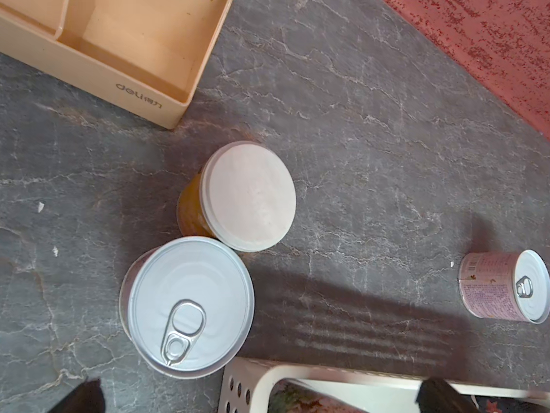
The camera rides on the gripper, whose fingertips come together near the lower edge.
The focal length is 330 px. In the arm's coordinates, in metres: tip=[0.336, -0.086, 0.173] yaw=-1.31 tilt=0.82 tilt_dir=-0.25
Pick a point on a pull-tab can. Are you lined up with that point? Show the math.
Pull-tab can: pixel (188, 294)
Going straight down, the gripper lands at: (174, 343)
Gap right in the picture ≈ 0.006 m
Gap up in the picture ≈ 0.025 m
Picture right, in the arm's axes = (cos(yaw), sin(yaw)) = (cos(-1.31), sin(-1.31)) = (0.258, -0.966)
Picture up, in the arm's axes = (-sin(yaw), cos(yaw)) = (0.966, 0.258)
Move = gap right × picture right + gap up × picture up = 0.006 × (0.258, -0.966) + 0.025 × (0.966, 0.258) = (0.026, 0.001) m
Target = tip + move = (0.336, -0.086) + (0.026, 0.001) = (0.362, -0.085) m
Length of the move = √(0.026² + 0.001²) = 0.026 m
Lined up (within 0.02 m)? 0.026 ≥ 0.02, so no
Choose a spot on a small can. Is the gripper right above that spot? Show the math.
Small can: pixel (505, 288)
Going straight down, the gripper lands at: (174, 343)
Gap right in the picture ≈ 0.358 m
Gap up in the picture ≈ 0.029 m
Picture right, in the arm's axes = (cos(yaw), sin(yaw)) = (cos(-1.31), sin(-1.31)) = (0.258, -0.966)
Picture up, in the arm's axes = (-sin(yaw), cos(yaw)) = (0.966, 0.258)
Move = gap right × picture right + gap up × picture up = 0.358 × (0.258, -0.966) + 0.029 × (0.966, 0.258) = (0.120, -0.338) m
Target = tip + move = (0.336, -0.086) + (0.120, -0.338) = (0.456, -0.424) m
Length of the move = √(0.120² + (-0.338)²) = 0.359 m
Lined up (within 0.02 m)? 0.359 ≥ 0.02, so no
